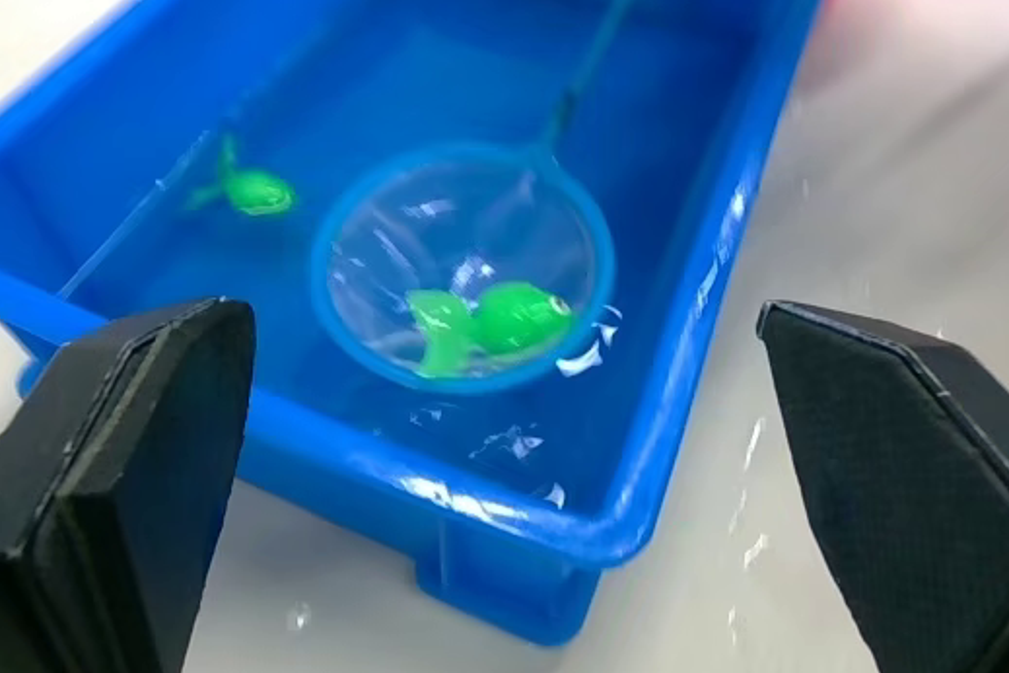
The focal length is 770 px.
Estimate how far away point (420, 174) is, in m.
0.236
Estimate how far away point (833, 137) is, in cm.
33.9
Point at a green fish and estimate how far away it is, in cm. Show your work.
Position in the image: (516, 318)
Edge pixels: (424, 335), (572, 314)
Size in pixels = √((572 - 424)² + (335 - 314)²) = 149 px
Actual size ≈ 4.3 cm
Depth = focal length × actual size / size in pixels = 770 × 4.3 / 149 = 22.2 cm
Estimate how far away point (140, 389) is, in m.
0.066
